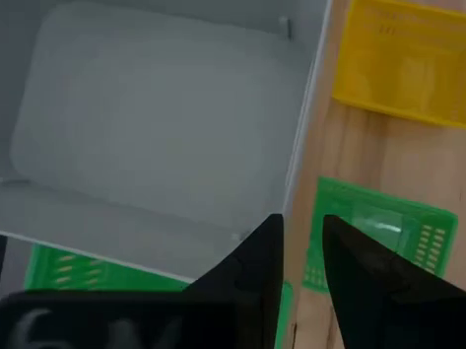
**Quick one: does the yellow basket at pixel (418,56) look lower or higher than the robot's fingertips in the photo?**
higher

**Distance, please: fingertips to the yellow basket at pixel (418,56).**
about 33.8 cm

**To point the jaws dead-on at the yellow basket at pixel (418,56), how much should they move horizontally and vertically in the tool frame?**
right by 15.0 cm / up by 6.1 cm

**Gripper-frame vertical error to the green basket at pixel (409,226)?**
down by 11.9 cm

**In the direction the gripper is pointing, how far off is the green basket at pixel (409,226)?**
about 22.1 cm

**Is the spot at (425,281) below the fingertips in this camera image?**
yes

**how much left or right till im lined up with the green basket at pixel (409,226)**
right by 13.5 cm

